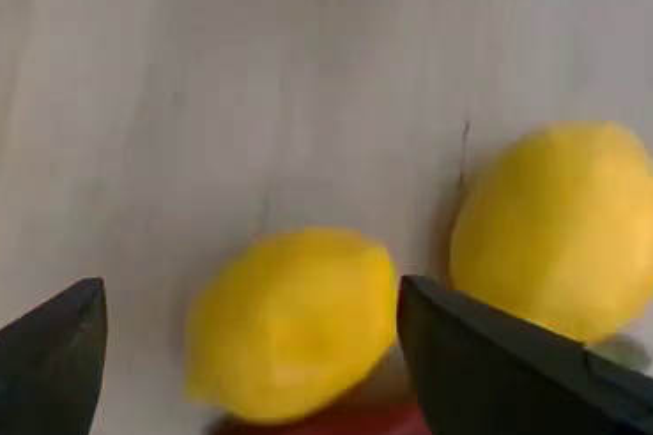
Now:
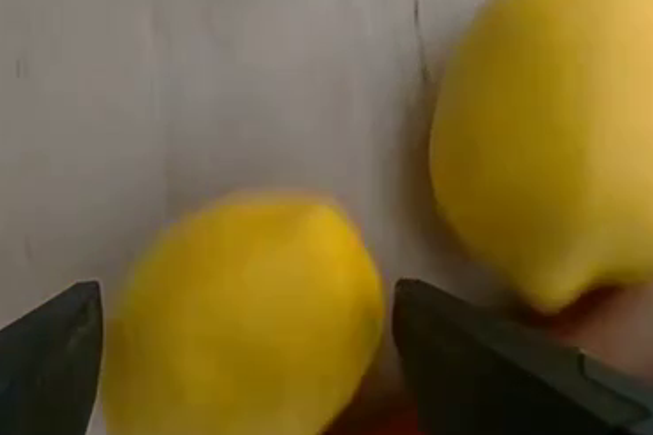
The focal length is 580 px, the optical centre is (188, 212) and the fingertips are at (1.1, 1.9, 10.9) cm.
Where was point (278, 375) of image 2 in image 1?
[319, 352]
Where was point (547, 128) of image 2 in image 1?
[533, 236]
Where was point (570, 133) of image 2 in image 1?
[547, 243]
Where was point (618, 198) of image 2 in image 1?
[568, 293]
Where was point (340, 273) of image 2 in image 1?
[377, 294]
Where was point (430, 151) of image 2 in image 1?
[452, 235]
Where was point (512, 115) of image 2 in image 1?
[513, 222]
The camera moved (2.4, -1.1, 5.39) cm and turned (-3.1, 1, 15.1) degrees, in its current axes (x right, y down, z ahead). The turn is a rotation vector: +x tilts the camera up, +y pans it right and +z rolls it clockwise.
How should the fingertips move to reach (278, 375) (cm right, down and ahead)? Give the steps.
Same point in image 1: (319, 352)
Lens distortion: small
With the camera's turn undone = (319, 352) rotated by (3.1, -1, -15.1) degrees = (335, 282)
Disparity in y = 282 − 375 = -93 px
Pixels from centre = 282 − 212 = 70 px
Depth = (focal length × move down − pixels from centre × move ahead) / disparity = (580 × (-1.1) − 70 × 5.39) / (-93) = (-638 − 377.3) / (-93) = -1015.3 / (-93) = 10.9 cm
Right of the camera = (x − centre x) × depth / focal length = (278 − 188) × 10.9 / 580 = 1.7 cm
Down from the camera = (y − centre y) × depth / focal length = (375 − 212) × 10.9 / 580 = 3.1 cm
From the fingertips = (right, down, depth) − fingertips = (1.7, 3.1, 10.9) − (1.1, 1.9, 10.9) = (0.6, 1.2, 0.0) cm
Between the fingers? maybe
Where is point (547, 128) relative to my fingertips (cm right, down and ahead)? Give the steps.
Same point in image 1: (533, 236)
Lens distortion: small
With the camera's turn undone = (533, 236) rotated by (3.1, -1, -15.1) degrees = (511, 116)
Disparity in x = 511 − 547 = -36 px
Pixels from centre = 511 − 188 = 323 px
Depth = (focal length × move right − pixels from centre × move ahead) / disparity = (580 × 2.4 − 323 × 5.39) / (-36) = (1392 − 1740.97) / (-36) = -348.97 / (-36) = 9.7 cm
Right of the camera = (x − centre x) × depth / focal length = (547 − 188) × 9.7 / 580 = 6.0 cm
Down from the camera = (y − centre y) × depth / focal length = (128 − 212) × 9.7 / 580 = -1.4 cm
From the fingertips = (right, down, depth) − fingertips = (6.0, -1.4, 9.7) − (1.1, 1.9, 10.9) = (4.9, -3.3, -1.2) cm
Between the fingers? no
